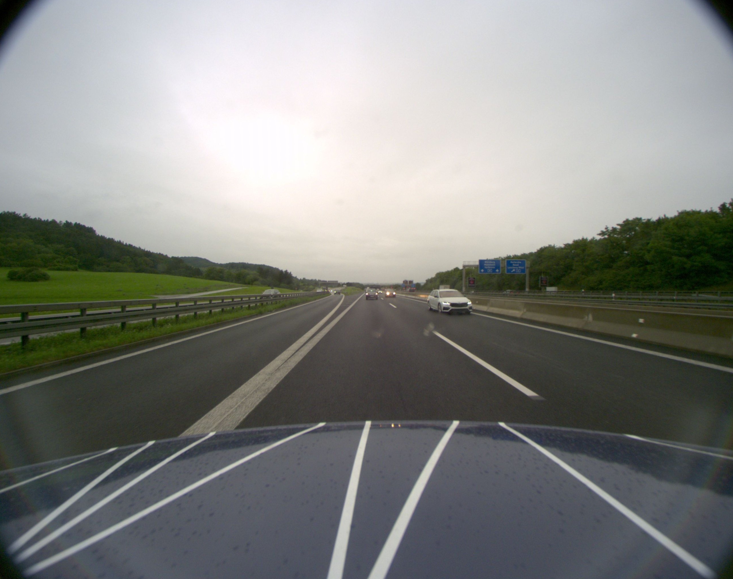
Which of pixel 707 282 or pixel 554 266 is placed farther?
pixel 554 266

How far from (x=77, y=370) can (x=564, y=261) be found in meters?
76.5

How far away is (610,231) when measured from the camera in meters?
51.2

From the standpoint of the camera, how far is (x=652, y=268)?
37760 mm

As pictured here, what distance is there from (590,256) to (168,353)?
69774 millimetres

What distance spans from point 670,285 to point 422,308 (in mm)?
44528

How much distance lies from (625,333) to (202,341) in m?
13.1

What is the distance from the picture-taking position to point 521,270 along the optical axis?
64396mm

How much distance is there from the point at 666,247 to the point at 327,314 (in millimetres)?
47855

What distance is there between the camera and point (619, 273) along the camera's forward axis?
44918 millimetres

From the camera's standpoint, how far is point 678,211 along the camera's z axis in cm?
4015

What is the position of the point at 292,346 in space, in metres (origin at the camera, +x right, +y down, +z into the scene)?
(-2.25, 1.74, 7.94)

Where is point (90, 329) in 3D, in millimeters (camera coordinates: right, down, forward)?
(-8075, 1164, 7660)

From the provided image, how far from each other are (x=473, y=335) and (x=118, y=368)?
9.83 m

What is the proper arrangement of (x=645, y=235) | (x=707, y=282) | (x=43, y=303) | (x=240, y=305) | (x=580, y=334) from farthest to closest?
(x=645, y=235) > (x=43, y=303) > (x=707, y=282) > (x=240, y=305) > (x=580, y=334)

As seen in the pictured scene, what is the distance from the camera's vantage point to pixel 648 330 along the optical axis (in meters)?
6.61

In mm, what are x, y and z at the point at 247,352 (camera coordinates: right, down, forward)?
(-3303, 1759, 7202)

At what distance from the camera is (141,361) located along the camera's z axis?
262 inches

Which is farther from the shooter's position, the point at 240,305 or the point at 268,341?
the point at 240,305

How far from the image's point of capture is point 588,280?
50527 millimetres

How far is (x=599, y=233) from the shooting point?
53.5m

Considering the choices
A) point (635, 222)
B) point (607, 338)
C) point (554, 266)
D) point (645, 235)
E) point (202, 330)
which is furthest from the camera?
point (554, 266)

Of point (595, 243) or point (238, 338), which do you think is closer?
point (238, 338)
